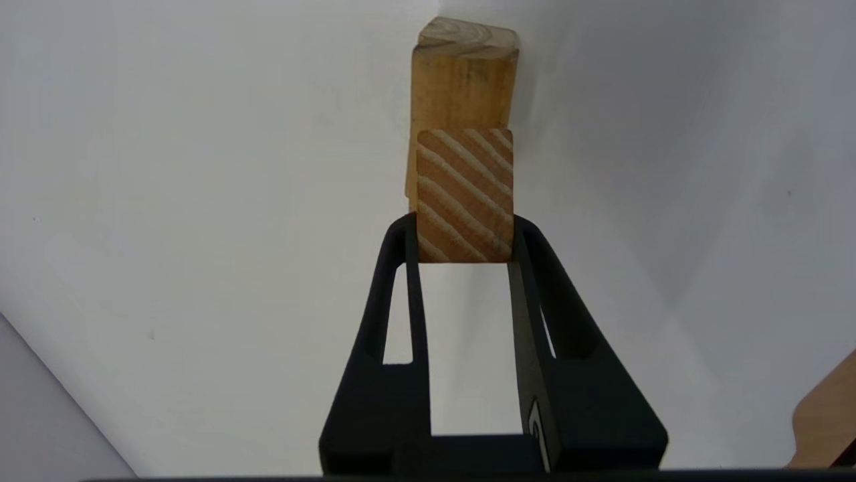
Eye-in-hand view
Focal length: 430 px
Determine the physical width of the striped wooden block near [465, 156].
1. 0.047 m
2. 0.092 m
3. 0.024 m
3
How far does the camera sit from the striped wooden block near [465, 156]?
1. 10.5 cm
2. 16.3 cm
1
